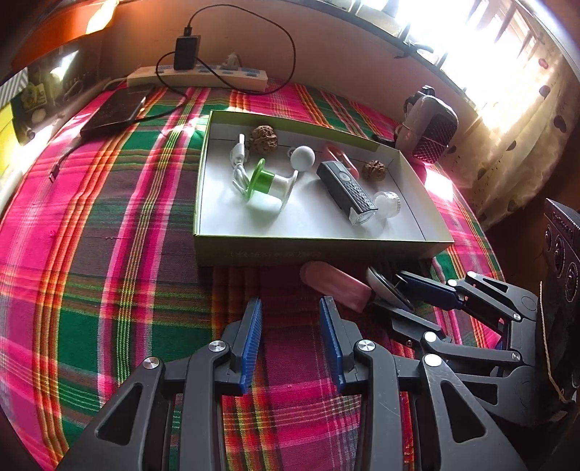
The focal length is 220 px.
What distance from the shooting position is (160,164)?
170mm

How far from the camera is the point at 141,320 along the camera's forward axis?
106 mm

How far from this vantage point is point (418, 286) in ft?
0.475

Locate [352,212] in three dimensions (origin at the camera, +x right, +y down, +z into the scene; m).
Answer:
(0.053, -0.029, 0.184)

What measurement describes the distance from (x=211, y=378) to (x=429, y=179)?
43.9 cm

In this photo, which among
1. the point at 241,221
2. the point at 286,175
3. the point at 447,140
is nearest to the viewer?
the point at 241,221

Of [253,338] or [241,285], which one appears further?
[241,285]

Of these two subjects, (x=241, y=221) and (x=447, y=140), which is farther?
(x=447, y=140)

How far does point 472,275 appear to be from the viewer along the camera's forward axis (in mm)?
136

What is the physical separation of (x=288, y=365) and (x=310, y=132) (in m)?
0.220

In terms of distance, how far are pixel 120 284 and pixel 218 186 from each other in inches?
4.27

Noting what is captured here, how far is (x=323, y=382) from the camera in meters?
0.120

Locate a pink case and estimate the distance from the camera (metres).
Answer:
(335, 284), 0.142 metres

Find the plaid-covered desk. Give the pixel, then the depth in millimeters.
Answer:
(109, 290), 106 millimeters

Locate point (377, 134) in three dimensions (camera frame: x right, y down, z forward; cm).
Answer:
(17.1, -21.8, 37.2)

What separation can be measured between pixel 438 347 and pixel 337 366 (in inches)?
2.54

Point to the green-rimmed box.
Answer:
(203, 203)

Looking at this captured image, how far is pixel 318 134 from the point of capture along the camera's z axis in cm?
22.4

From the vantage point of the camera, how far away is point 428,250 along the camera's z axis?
0.187 m

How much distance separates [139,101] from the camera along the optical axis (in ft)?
0.654
